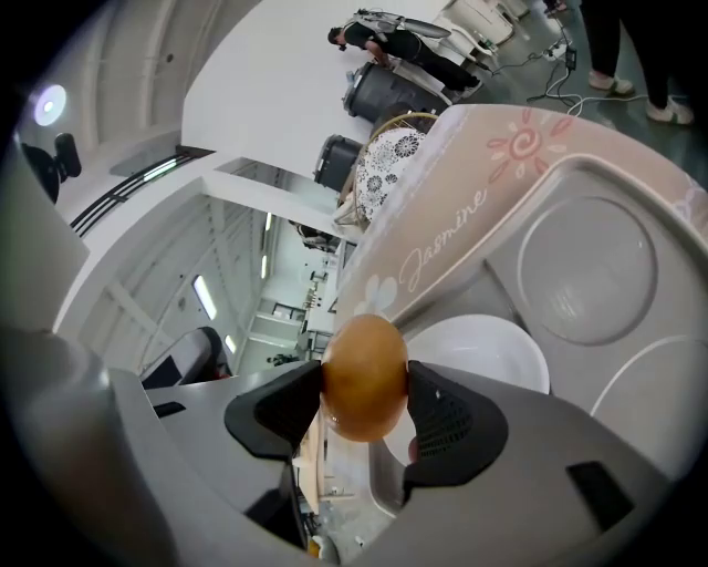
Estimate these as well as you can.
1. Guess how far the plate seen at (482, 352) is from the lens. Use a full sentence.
The range from the camera to the plate seen at (482, 352) is 9.9 centimeters.
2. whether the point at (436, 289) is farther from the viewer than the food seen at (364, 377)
yes
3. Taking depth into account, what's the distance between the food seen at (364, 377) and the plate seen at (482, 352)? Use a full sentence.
The real-world distance between the food seen at (364, 377) and the plate seen at (482, 352) is approximately 8.8 centimeters.
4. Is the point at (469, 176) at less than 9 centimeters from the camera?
no
